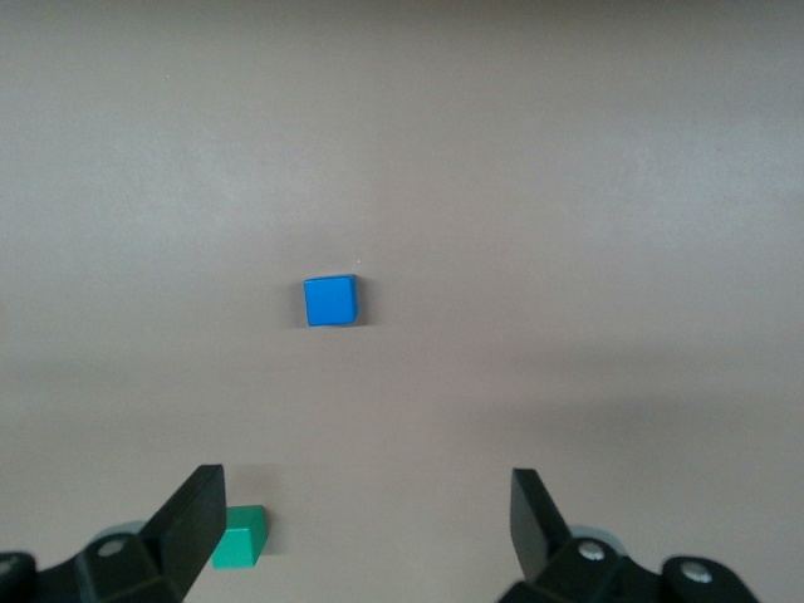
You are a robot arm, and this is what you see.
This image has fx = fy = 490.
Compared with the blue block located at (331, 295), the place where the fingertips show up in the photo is lower.
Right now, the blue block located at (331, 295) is 36.3 cm from the gripper tips.
